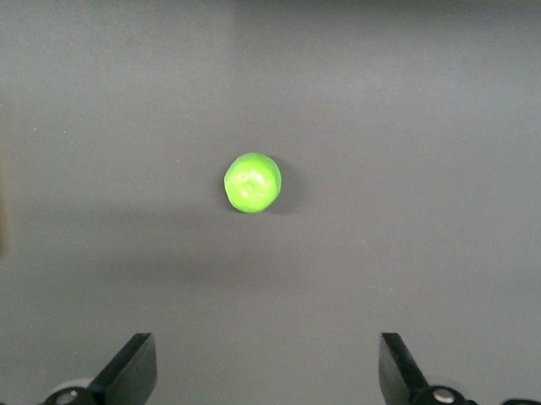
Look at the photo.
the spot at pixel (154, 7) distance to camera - 20.0 inches
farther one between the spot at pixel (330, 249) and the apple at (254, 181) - The spot at pixel (330, 249)
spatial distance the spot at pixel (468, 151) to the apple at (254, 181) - 11.9 inches
